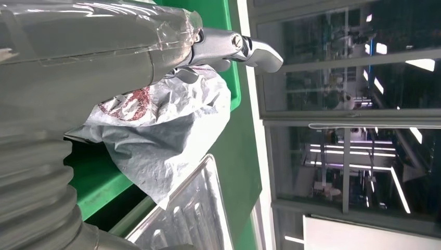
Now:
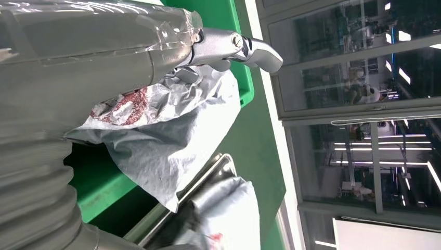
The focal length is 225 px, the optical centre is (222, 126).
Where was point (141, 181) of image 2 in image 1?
[139, 181]
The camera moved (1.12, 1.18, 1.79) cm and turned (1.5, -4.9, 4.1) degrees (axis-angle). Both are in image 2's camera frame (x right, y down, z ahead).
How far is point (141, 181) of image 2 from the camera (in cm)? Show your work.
Match in image 1: (139, 181)
Lens distortion: small
Corrected for the turn = (139, 181) rotated by (-1.5, 4.9, -4.1) degrees = (164, 191)
Parallax in x = 164 - 141 = 23 px
Pixels from centre = 164 - 222 = -58 px
Depth = (focal length * move right - pixels from centre * move ahead) / parallax = (225 * 1.12 - (-58) * 1.79) / 23 = (252 - (-103.82)) / 23 = 355.82 / 23 = 15.5 cm
